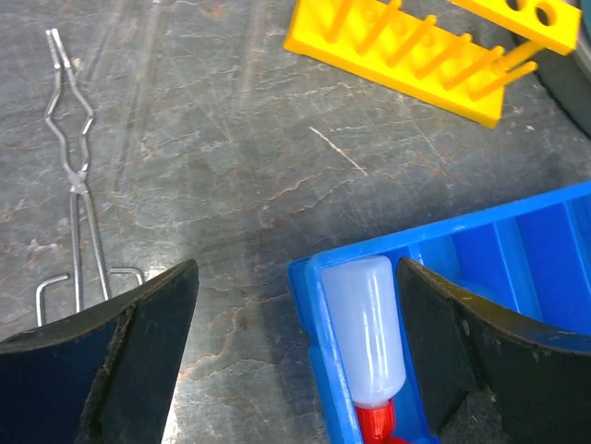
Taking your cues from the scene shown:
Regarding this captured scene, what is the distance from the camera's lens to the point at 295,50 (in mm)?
335

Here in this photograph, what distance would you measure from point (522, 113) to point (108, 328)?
45.5 centimetres

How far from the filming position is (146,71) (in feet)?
1.00

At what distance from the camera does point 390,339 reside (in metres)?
0.27

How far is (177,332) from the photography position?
0.413 feet

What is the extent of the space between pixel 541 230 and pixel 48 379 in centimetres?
40.3

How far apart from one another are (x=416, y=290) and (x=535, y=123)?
382mm

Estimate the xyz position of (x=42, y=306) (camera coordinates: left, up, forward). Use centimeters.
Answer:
(19.3, -6.2, 26.8)

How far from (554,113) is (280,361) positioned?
40.7 centimetres

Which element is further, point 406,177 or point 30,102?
point 406,177

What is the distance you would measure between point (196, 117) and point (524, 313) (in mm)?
371

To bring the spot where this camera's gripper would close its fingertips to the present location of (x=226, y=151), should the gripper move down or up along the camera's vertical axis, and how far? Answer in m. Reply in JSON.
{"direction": "up", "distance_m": 0.081}

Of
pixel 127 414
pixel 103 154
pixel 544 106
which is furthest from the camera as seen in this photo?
pixel 544 106

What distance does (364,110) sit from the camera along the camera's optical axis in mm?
351

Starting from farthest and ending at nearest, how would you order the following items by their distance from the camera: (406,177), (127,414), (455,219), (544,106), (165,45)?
(544,106), (406,177), (165,45), (455,219), (127,414)

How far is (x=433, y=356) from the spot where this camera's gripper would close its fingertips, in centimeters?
6.2

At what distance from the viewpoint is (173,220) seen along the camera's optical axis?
0.30 m

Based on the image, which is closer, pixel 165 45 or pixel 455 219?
pixel 455 219

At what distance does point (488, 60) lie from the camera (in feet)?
1.01

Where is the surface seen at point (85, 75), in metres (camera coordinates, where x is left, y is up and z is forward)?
(0.176, 0.121, 0.292)

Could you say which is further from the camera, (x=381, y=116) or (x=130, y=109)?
(x=381, y=116)

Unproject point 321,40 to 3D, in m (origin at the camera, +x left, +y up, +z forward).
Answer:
(-0.019, 0.168, 0.331)

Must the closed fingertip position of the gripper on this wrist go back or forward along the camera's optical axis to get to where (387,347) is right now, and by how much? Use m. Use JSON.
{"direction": "forward", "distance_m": 0.120}

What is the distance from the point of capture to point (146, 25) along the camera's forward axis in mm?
308

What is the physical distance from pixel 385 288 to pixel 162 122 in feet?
0.74

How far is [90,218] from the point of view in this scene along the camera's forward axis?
282mm

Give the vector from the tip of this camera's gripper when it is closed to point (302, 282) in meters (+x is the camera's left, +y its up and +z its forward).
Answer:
(-0.003, -0.028, 0.136)
